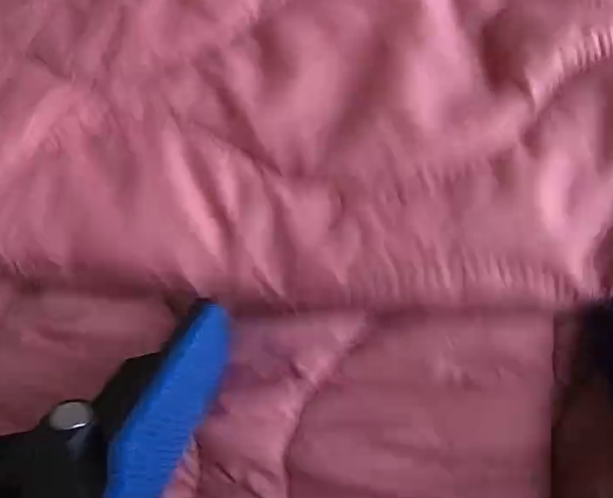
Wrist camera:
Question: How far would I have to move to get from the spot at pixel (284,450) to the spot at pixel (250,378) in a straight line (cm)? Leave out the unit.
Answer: 1.8

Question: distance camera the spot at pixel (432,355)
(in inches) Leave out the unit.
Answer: 4.5

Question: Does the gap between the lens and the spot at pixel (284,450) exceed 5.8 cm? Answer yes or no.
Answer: Yes.

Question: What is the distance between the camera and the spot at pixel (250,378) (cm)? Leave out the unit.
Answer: 12.1

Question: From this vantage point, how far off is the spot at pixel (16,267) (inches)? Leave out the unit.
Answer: 5.5

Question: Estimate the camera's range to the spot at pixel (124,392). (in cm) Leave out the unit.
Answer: 8.9

